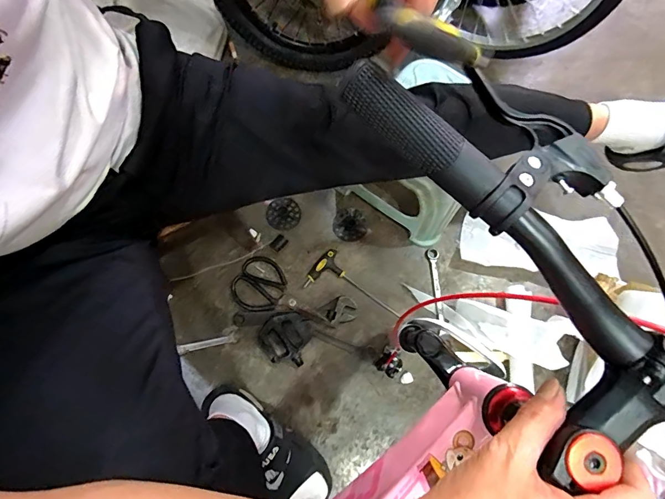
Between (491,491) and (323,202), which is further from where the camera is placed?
(323,202)

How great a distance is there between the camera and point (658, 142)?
25.85 inches

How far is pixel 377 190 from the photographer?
2.953ft

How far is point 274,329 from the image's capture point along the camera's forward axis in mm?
802

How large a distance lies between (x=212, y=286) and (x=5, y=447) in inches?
20.30

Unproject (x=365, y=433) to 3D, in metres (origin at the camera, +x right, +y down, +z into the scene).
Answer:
(0.063, 0.352, 0.762)

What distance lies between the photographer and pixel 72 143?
12.73 inches

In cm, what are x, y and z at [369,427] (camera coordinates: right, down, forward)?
(7.0, 34.1, 76.5)

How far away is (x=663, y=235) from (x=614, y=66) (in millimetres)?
486

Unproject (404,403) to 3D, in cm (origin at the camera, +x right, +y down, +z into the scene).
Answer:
(14.2, 30.4, 79.0)

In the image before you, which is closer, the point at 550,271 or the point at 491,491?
the point at 491,491

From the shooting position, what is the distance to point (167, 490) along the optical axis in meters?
0.249

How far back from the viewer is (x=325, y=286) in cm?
84.0

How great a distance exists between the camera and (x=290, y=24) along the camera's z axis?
100.1 cm

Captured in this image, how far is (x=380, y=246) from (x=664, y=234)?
686 millimetres

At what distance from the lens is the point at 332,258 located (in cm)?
85.6

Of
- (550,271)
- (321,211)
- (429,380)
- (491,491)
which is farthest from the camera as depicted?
(321,211)

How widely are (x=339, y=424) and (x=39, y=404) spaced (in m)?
0.547

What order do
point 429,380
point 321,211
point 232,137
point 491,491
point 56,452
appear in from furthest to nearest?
point 321,211 → point 429,380 → point 232,137 → point 56,452 → point 491,491

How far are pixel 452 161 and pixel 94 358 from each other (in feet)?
1.135

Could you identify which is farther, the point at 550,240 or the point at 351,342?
the point at 351,342

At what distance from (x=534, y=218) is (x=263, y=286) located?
65.6 cm

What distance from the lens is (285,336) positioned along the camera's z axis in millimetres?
799
